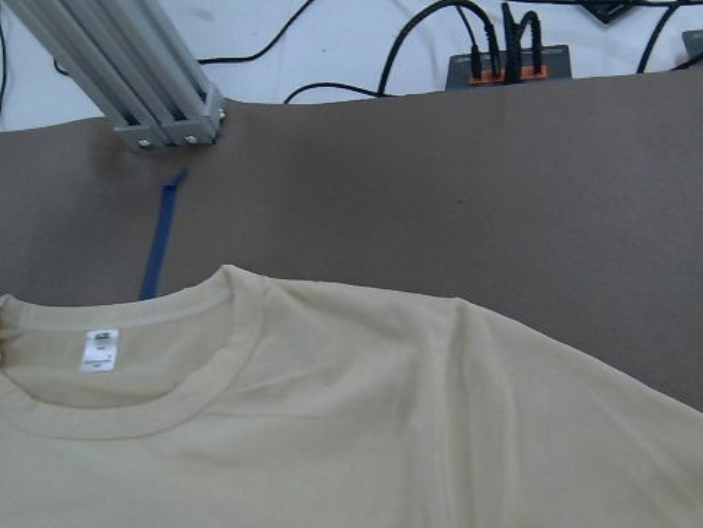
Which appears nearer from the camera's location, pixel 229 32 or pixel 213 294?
pixel 213 294

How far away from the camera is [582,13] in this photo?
1.804 feet

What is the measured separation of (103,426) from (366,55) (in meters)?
0.382

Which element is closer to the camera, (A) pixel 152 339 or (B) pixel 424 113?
(A) pixel 152 339

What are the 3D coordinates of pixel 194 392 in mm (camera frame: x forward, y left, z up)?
(365, 85, -70)

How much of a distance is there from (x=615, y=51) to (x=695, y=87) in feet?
0.546

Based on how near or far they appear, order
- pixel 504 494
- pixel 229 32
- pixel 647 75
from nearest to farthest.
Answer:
pixel 504 494 < pixel 647 75 < pixel 229 32

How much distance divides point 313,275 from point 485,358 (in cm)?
10.9

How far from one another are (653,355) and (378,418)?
13.7 cm

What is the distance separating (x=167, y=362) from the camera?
37.8cm

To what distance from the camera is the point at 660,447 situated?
0.965 ft

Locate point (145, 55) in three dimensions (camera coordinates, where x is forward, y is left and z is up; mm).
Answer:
(375, 112, 114)

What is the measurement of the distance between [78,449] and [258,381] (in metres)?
0.106

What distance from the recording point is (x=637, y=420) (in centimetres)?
30.2

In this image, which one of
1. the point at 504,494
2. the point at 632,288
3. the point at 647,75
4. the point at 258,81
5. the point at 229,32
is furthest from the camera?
the point at 229,32

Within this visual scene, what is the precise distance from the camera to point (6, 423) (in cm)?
38.7

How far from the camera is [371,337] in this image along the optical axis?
354 millimetres

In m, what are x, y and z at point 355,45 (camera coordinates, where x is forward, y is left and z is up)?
(0.603, -0.004, 0.194)

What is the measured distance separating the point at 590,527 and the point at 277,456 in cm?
15.3

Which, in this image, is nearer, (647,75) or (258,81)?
(647,75)

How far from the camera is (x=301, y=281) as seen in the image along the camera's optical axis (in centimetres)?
38.0

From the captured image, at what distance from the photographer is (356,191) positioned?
0.399 meters

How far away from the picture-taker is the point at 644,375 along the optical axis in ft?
1.019
